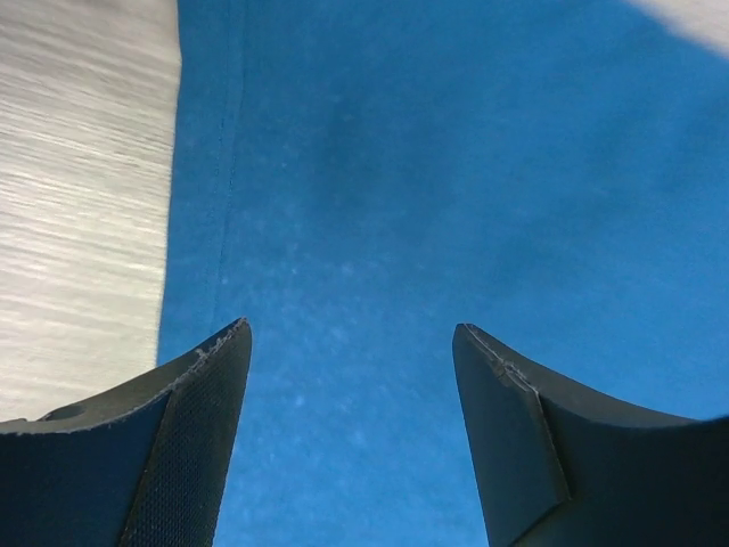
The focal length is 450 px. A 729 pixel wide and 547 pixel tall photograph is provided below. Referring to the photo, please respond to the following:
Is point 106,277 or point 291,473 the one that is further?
point 291,473

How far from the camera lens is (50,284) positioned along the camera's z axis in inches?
8.13

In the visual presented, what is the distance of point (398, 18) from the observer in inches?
7.07

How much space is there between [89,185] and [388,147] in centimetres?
13.1

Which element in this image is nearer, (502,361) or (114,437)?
(114,437)

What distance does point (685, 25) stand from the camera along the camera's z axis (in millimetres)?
195

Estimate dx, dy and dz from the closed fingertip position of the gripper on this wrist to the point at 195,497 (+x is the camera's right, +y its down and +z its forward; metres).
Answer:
(-0.034, 0.030, -0.053)

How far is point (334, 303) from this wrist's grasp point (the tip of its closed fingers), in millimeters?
81

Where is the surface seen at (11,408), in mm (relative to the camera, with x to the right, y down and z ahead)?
(-184, 69, 231)

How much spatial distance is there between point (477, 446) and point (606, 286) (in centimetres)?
16.7

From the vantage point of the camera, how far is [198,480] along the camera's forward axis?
0.323ft

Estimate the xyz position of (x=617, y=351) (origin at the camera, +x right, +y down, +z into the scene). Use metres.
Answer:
(0.151, 0.045, 0.266)

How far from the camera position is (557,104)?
202 millimetres

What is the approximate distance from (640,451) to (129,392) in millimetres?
86

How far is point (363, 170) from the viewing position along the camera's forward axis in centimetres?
20.3

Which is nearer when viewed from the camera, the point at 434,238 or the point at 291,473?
the point at 434,238

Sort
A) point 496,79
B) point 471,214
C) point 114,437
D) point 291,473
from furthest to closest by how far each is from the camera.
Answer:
point 291,473, point 471,214, point 496,79, point 114,437

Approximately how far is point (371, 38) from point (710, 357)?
0.277 metres

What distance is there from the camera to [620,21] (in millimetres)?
191

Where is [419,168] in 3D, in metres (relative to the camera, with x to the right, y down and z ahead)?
(0.025, -0.050, 0.206)

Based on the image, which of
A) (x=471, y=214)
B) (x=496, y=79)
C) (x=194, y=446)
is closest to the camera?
(x=194, y=446)

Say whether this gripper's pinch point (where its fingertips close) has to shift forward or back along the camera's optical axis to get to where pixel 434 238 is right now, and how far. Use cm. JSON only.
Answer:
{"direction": "forward", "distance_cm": 7.2}

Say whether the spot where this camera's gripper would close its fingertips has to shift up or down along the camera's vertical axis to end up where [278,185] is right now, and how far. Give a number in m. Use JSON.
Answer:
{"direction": "up", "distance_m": 0.059}

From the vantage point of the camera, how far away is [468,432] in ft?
0.430

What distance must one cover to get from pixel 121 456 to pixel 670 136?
0.255 meters

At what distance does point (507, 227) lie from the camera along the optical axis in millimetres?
224

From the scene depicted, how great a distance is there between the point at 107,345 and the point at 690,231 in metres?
0.311
